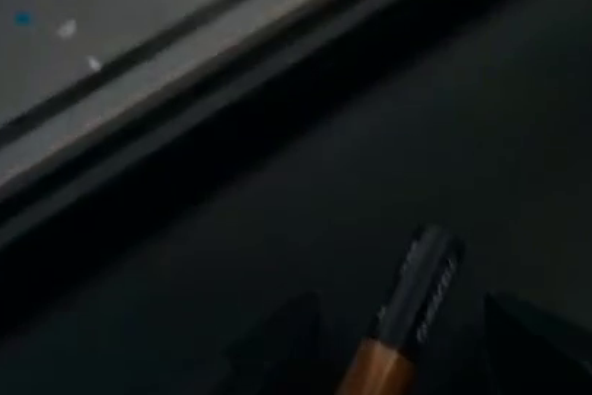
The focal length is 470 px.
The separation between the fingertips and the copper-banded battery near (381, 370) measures 0.014 metres.
